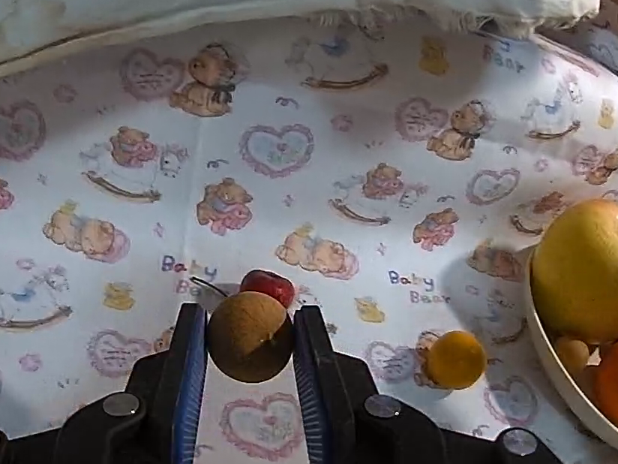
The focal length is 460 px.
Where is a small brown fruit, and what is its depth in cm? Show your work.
Pixel: (248, 332)
Edge pixels: (249, 291), (249, 382)
Span in the image = 382 − 291 = 91 px
Actual span ≈ 2.4 cm
Distance from the camera = focal length × actual span / span in the image = 460 × 2.4 / 91 = 12.1 cm
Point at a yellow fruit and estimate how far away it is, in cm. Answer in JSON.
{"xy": [582, 288], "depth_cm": 19.7}
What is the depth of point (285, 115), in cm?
21.5
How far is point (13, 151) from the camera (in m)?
0.21
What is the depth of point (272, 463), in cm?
16.2
